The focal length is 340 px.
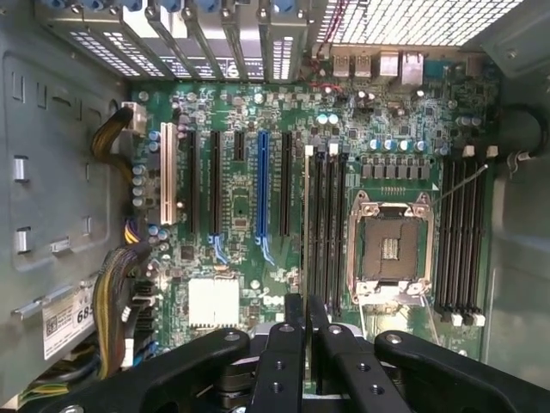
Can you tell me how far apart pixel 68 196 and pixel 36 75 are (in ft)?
0.24

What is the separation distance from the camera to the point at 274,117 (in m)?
0.29

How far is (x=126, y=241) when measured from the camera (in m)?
0.27

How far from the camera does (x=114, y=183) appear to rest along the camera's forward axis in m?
0.28

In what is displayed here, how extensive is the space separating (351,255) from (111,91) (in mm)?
244

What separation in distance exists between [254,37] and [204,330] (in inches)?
9.55

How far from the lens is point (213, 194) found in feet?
0.95

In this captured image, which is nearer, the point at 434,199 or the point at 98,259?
the point at 98,259

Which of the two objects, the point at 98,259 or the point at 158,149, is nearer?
the point at 98,259

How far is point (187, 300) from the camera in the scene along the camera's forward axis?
30.6 cm

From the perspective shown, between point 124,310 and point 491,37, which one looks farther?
point 124,310

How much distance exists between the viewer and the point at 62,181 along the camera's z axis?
21.2cm

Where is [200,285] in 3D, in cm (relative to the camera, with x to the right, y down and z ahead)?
(-6.5, 6.6, 29.9)

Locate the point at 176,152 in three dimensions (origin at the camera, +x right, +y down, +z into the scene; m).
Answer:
(-0.085, -0.050, 0.293)

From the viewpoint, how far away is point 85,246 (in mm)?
240

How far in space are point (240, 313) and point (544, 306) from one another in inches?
9.49

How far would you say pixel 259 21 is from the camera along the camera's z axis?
187 mm

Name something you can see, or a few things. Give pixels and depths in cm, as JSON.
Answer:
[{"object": "CPU socket", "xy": [389, 245], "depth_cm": 30.3}]
